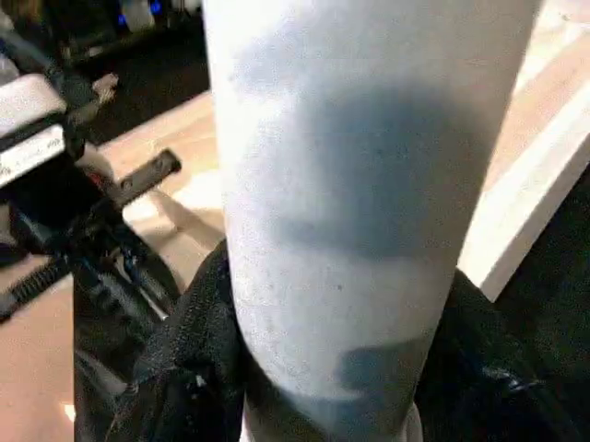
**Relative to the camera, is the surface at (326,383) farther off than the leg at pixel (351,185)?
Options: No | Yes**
Yes

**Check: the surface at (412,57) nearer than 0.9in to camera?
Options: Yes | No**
No

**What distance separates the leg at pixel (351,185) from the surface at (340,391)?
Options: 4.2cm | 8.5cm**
4.2cm

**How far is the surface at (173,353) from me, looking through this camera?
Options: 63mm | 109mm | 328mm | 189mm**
63mm

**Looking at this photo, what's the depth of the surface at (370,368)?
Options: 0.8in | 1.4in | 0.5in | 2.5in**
2.5in

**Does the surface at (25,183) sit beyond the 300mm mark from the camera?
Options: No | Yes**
No

